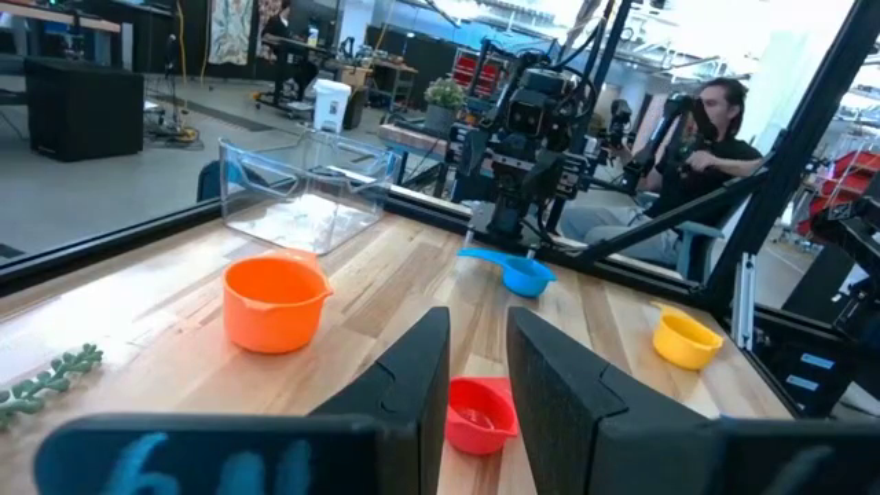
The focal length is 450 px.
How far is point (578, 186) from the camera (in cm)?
56.4
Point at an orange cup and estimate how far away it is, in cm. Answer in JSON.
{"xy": [277, 286], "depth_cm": 41.2}
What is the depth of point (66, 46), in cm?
306.6
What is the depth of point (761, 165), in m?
0.663
